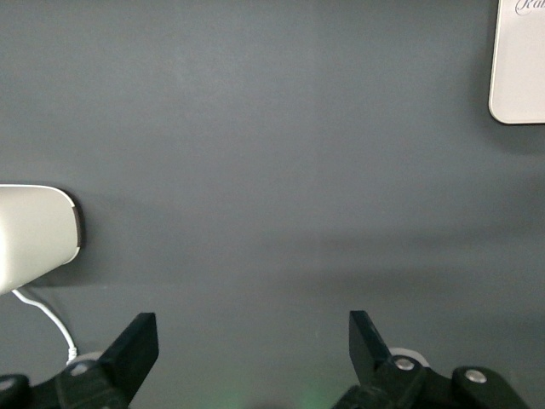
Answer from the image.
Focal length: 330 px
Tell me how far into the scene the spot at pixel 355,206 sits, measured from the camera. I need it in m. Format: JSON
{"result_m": 0.546}
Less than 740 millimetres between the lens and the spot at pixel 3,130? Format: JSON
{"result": true}
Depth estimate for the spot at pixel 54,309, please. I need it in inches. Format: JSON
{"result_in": 23.4}
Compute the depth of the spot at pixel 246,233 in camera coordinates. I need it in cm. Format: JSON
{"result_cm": 55.8}
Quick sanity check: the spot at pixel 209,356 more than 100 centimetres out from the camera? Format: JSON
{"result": false}
